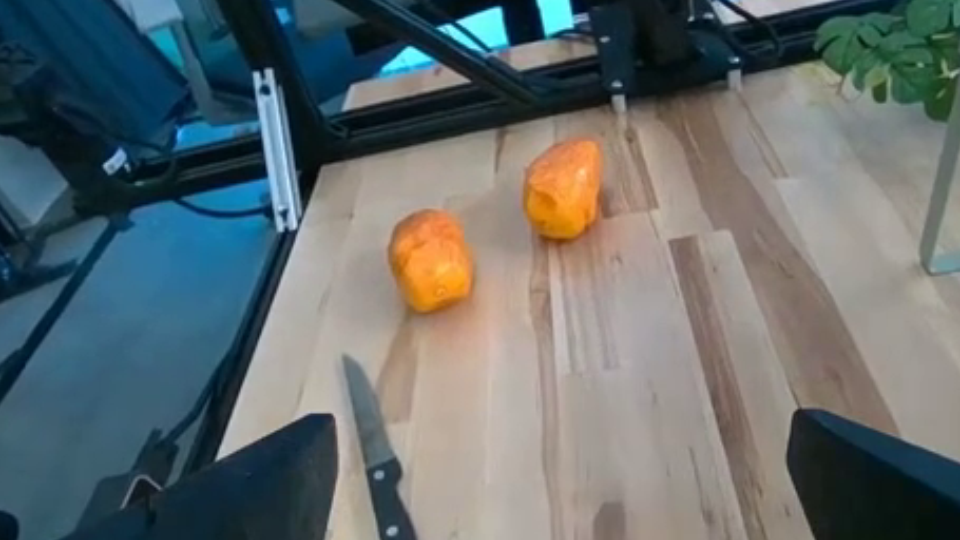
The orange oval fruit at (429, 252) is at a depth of 0.472 meters.
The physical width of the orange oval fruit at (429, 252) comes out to 0.053 meters.
